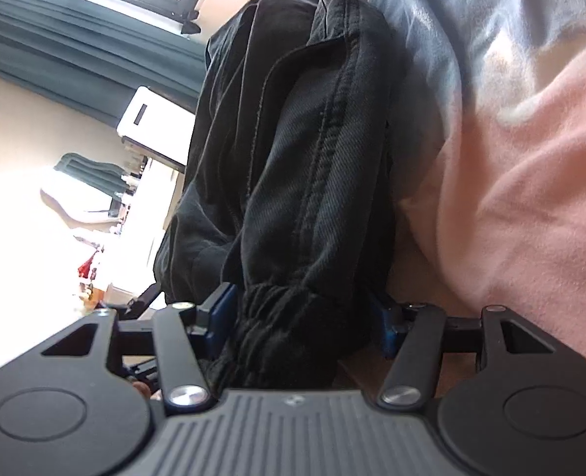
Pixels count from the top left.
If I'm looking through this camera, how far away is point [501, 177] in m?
0.130 meters.
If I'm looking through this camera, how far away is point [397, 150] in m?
0.194 meters.
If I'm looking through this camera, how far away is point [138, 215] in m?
1.459 meters.
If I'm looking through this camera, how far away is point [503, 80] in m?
0.140 meters.
